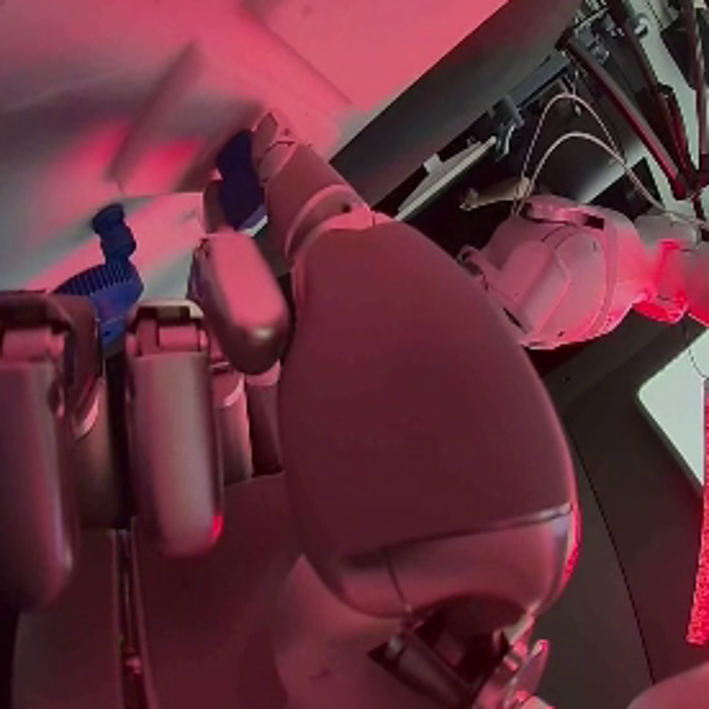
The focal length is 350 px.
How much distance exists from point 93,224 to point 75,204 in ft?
0.06

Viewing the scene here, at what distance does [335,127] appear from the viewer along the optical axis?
17.6 centimetres

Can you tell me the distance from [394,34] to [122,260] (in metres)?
0.13

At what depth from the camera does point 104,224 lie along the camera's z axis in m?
0.10

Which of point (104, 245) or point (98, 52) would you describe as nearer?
point (98, 52)

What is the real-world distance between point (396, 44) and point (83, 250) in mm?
158

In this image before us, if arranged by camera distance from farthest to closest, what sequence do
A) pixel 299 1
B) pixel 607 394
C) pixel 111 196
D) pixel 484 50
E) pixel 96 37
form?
pixel 607 394 > pixel 484 50 > pixel 111 196 > pixel 299 1 > pixel 96 37

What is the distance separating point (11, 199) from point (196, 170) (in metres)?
0.07

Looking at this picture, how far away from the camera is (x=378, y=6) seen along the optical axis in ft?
0.31

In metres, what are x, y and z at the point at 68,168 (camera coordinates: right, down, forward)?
(-0.084, -0.041, 0.073)

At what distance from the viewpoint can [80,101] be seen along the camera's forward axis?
0.06 meters

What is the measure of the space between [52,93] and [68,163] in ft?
0.08

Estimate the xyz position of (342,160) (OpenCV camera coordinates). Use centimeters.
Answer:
(-0.7, -12.0, 25.1)

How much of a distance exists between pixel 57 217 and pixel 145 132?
42 millimetres

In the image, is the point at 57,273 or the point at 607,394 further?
the point at 607,394

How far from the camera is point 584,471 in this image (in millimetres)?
2011

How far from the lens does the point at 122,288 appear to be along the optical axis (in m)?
0.14

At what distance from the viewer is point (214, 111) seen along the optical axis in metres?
0.09

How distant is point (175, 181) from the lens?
0.11 meters

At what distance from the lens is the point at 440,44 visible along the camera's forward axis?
161 millimetres

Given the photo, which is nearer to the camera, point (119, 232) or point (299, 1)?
point (299, 1)

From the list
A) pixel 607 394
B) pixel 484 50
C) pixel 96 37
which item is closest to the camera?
pixel 96 37

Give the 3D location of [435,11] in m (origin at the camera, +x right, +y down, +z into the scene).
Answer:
(0.041, -0.120, 0.122)
